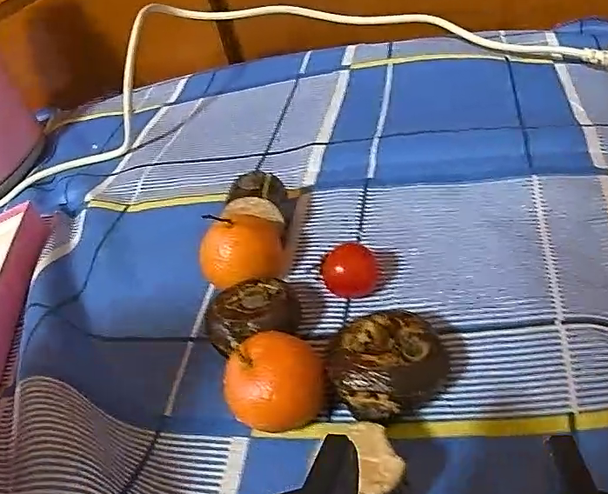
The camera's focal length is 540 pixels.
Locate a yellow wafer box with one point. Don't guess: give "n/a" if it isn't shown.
n/a

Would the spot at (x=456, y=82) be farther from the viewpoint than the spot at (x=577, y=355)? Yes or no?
Yes

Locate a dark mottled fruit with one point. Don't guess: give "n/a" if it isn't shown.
(x=385, y=363)

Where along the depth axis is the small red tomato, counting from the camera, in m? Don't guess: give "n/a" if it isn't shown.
The small red tomato appears at a camera distance of 0.239 meters.

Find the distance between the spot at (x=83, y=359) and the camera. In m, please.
The spot at (x=83, y=359) lies at roughly 0.262 meters from the camera.

